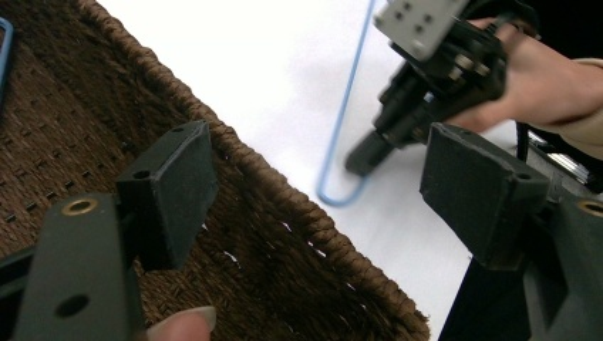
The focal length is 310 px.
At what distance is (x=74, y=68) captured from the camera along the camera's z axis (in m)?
0.201

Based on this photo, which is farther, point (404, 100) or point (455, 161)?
point (404, 100)

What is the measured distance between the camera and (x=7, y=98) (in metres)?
0.220

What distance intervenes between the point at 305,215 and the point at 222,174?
0.151 ft

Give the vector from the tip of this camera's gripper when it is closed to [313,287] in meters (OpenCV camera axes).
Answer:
(0.000, 0.054, 0.023)

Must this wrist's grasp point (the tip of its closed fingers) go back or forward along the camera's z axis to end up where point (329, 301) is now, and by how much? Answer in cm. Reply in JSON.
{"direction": "forward", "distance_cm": 2.2}

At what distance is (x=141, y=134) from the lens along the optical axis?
18.4 cm

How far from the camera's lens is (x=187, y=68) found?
28.8cm

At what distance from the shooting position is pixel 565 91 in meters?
0.215

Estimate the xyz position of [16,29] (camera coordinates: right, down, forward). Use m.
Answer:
(-0.228, -0.114, 0.246)

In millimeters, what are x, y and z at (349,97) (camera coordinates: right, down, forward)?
(51, -79, 334)

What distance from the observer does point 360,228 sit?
25.2cm

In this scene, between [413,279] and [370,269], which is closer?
[370,269]

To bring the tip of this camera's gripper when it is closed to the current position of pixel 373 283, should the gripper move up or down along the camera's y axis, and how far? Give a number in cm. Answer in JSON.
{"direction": "down", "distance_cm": 4.2}

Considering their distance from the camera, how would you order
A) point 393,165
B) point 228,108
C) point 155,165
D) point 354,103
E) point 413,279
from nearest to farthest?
point 155,165 < point 413,279 < point 228,108 < point 393,165 < point 354,103

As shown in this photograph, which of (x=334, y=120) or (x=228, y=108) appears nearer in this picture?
(x=228, y=108)

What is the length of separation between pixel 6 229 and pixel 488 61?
30.9 cm

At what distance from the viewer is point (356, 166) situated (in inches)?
10.54

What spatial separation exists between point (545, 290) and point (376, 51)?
1.242 ft

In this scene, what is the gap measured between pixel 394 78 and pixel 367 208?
0.110 meters

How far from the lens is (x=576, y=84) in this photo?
0.707 feet

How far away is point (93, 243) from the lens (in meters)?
0.060

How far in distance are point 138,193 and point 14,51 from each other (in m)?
0.270

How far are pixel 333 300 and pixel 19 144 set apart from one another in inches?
9.01

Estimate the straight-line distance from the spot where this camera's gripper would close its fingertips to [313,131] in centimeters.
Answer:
18.9

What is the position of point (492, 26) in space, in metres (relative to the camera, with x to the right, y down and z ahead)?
(0.122, -0.093, 0.196)

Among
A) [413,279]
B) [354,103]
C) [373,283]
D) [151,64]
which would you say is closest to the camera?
[373,283]
